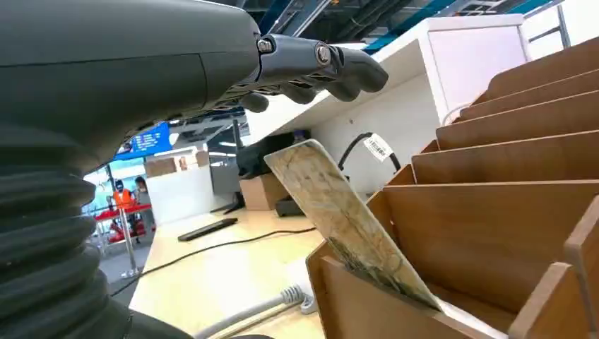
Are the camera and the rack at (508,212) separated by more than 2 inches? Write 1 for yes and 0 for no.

1

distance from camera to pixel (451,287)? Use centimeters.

14.6

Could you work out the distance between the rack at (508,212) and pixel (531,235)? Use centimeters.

1.0

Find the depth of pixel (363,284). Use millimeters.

115

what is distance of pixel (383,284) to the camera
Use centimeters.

10.7

